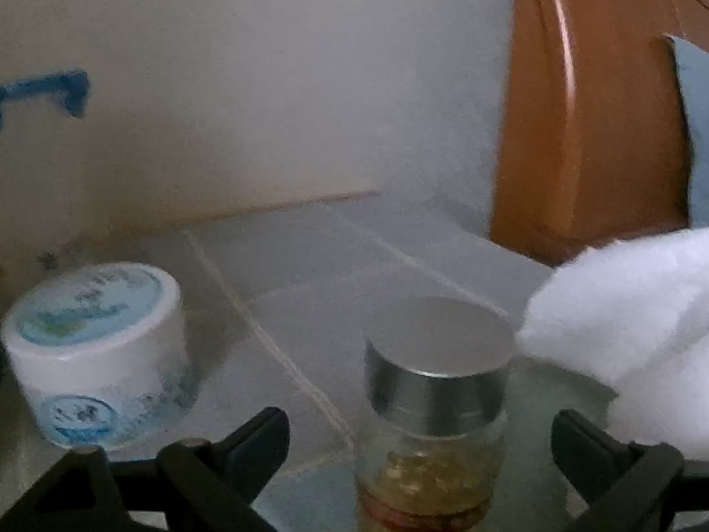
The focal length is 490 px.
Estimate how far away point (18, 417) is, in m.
0.186
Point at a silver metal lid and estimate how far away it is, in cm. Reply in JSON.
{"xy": [435, 416], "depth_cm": 11.4}
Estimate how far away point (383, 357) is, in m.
0.116
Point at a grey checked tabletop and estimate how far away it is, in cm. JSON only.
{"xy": [360, 264], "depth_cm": 39.6}
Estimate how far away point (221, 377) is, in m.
0.247
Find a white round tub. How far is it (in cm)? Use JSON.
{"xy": [95, 350], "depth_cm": 16.7}
